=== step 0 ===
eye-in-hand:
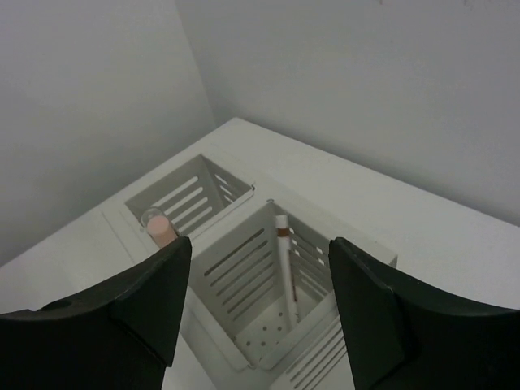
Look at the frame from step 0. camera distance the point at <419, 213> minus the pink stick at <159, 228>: 154 millimeters
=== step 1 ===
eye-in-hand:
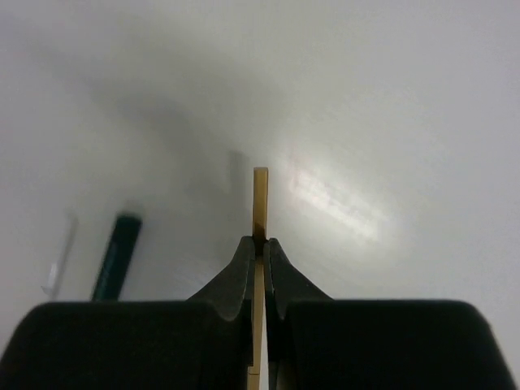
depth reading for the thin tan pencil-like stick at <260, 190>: 140 millimeters
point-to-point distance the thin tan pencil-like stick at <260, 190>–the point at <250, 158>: 33 millimeters
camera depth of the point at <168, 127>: 163 millimeters
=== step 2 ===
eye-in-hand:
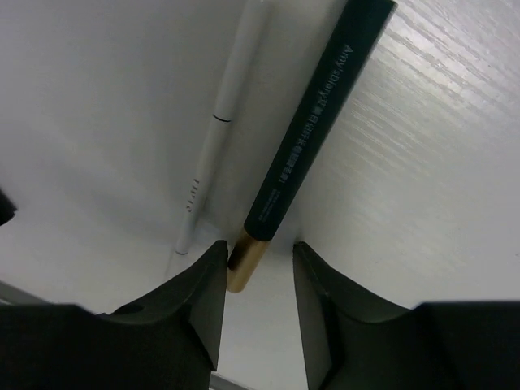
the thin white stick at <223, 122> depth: 116 millimeters
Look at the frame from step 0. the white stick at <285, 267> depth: 217 millimeters
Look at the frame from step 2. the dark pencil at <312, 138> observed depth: 106 millimeters
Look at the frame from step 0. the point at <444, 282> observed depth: 279 millimeters
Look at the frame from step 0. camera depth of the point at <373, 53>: 323 millimeters
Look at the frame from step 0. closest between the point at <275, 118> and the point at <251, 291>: the point at <251, 291>
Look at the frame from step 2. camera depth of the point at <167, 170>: 133 millimeters
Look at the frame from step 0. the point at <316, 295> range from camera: 254 millimeters
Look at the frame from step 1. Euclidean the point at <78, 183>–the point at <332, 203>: 133 millimeters
